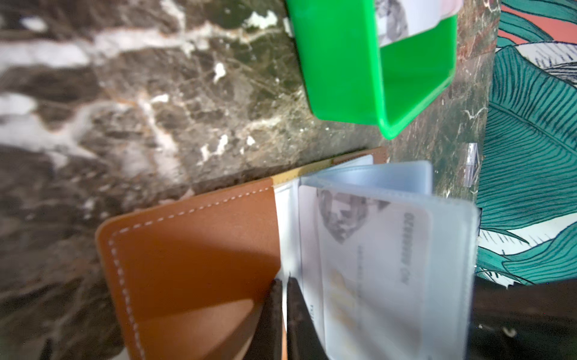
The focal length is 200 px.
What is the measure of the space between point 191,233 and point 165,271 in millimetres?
13

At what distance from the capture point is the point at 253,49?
0.270ft

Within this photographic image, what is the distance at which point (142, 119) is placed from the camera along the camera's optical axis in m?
0.062

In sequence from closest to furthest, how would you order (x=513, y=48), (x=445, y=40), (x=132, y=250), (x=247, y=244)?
(x=132, y=250) < (x=247, y=244) < (x=445, y=40) < (x=513, y=48)

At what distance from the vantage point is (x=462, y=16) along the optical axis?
252 millimetres

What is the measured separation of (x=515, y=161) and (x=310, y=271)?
25.15 inches

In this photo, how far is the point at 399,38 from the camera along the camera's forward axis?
0.085m

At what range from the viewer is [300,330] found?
0.211 ft

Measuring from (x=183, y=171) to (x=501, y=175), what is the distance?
0.695m

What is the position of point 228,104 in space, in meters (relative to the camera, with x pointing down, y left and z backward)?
(-0.025, 0.021, -0.079)

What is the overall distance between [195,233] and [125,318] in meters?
0.029

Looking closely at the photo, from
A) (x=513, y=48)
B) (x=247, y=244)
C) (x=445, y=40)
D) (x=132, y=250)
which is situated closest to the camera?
(x=132, y=250)

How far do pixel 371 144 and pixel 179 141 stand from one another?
0.129 m

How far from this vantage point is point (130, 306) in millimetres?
61

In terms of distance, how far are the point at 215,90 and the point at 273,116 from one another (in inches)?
1.07

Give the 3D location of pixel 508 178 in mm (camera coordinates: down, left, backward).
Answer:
(10, -532, -475)

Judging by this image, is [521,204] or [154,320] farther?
[521,204]

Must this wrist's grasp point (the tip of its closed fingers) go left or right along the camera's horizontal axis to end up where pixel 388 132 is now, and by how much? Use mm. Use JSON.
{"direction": "right", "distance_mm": 41}

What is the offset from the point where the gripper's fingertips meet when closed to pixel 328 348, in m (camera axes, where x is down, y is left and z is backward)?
(0.033, -0.024, -0.010)

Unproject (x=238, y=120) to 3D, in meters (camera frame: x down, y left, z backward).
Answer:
(-0.020, 0.018, -0.081)

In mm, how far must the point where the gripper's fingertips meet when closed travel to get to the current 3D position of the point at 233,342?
26

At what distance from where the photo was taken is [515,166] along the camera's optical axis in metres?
0.463

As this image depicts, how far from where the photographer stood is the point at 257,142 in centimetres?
8.8

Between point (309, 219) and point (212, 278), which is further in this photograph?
point (309, 219)

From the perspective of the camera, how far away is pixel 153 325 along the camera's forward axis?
0.065m

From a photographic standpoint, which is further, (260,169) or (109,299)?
(260,169)

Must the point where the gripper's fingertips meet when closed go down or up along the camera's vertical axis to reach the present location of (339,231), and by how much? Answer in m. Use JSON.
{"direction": "up", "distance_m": 0.028}
